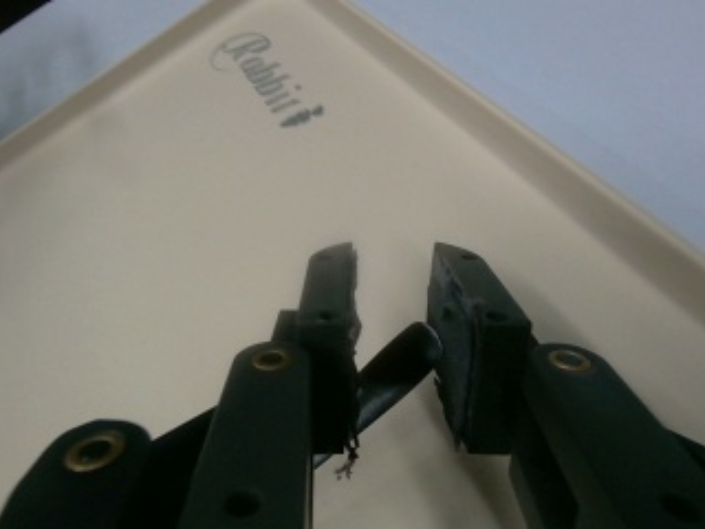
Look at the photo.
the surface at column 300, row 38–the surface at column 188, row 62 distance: 71 mm
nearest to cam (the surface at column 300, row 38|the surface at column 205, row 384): the surface at column 205, row 384
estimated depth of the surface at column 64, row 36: 359 mm
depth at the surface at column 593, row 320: 120 mm
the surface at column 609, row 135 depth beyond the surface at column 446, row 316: 61 mm
